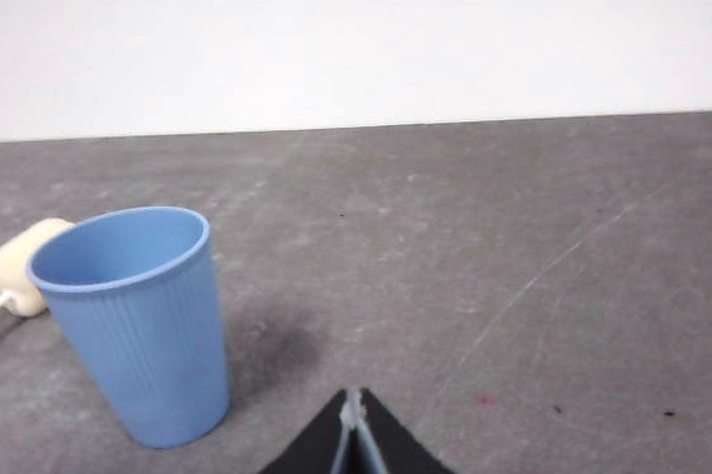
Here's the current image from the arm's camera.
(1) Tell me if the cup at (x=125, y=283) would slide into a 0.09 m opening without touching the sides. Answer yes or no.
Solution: Yes.
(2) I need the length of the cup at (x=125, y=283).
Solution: Approx. 0.121 m.
